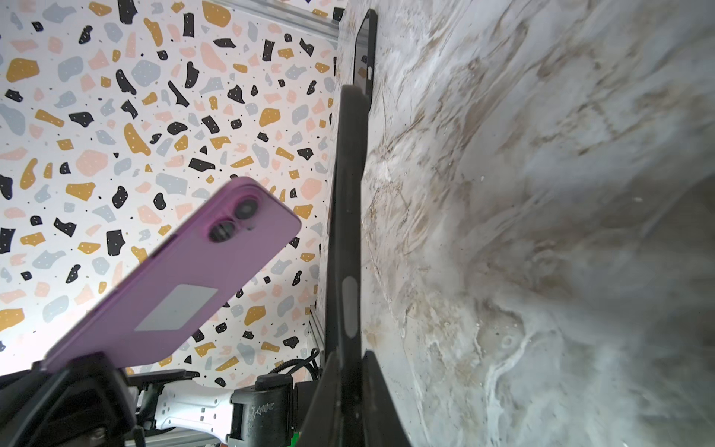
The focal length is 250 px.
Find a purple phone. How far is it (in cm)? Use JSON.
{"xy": [237, 231], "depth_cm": 15.0}
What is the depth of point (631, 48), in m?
0.10
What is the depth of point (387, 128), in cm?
31.1
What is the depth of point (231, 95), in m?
0.65
